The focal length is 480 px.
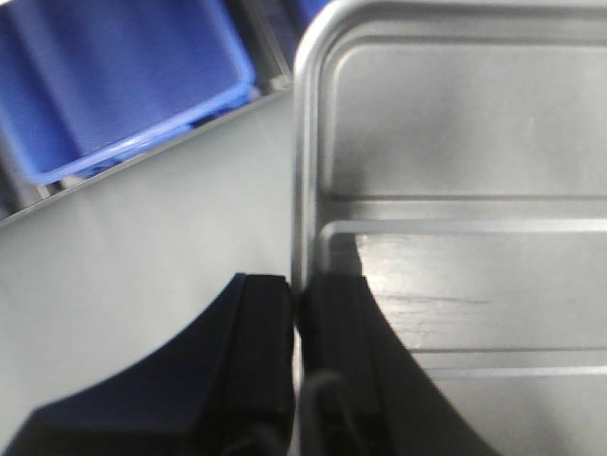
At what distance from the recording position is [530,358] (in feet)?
0.494

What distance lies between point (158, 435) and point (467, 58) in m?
0.111

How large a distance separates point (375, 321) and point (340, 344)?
1.1 cm

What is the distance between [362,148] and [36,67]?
0.822 metres

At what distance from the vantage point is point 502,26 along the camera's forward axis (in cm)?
11.4

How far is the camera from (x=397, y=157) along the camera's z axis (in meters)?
0.129

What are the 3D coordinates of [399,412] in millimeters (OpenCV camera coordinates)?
(13, 25, 68)

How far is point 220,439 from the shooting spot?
0.069m

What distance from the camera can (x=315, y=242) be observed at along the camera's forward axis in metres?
0.121

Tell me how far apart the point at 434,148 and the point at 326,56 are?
3.8 cm

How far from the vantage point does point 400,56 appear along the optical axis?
12.1 cm

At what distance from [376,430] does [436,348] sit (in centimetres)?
8.6

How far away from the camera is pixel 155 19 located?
799 mm

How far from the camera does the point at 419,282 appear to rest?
0.447 ft

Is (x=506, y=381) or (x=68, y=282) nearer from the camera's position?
(x=506, y=381)

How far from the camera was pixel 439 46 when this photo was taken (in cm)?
11.9

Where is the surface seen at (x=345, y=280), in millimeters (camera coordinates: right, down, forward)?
(9, 11, 102)

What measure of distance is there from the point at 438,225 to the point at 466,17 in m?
0.053

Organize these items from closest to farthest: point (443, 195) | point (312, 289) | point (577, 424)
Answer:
point (312, 289) < point (443, 195) < point (577, 424)

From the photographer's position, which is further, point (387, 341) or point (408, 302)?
point (408, 302)

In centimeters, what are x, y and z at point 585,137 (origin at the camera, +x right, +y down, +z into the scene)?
(7.6, -2.4, 13.1)

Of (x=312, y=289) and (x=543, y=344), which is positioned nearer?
(x=312, y=289)

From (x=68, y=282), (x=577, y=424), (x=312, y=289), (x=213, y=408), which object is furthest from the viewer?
(x=68, y=282)
